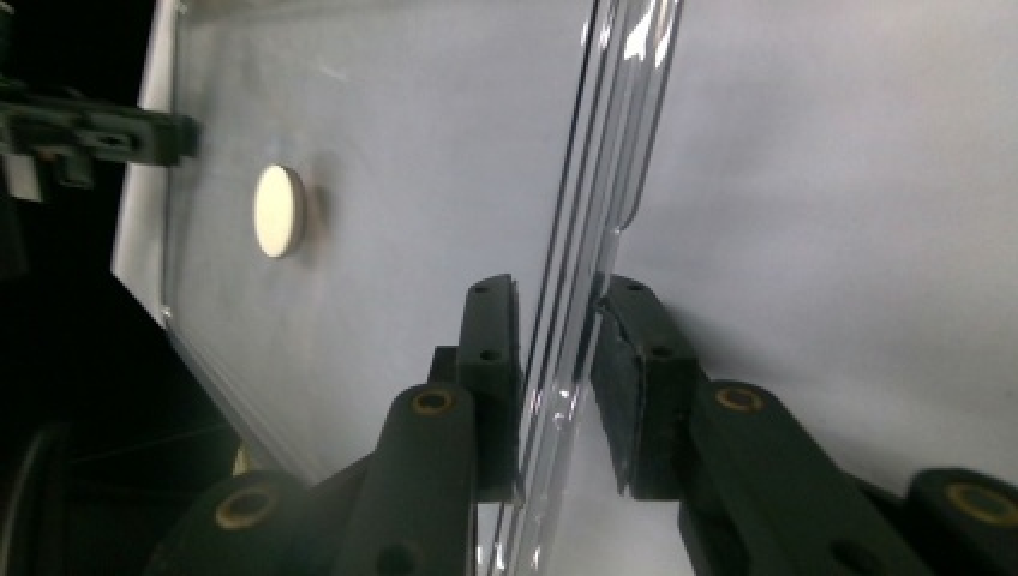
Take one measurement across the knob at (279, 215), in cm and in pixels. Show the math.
Real span ~ 3.6 cm
Opposite edges: (279, 166), (279, 258)
Span in pixels = 258 - 166 = 92 px
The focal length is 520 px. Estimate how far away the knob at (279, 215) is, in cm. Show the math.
Distance = focal length * real span / span in pixels = 520 * 3.6 / 92 = 20.3 cm
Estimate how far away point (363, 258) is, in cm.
18.0
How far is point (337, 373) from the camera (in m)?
0.191
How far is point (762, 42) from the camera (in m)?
0.097
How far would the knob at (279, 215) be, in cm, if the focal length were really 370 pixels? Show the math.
Distance = focal length * real span / span in pixels = 370 * 3.6 / 92 = 14.5 cm
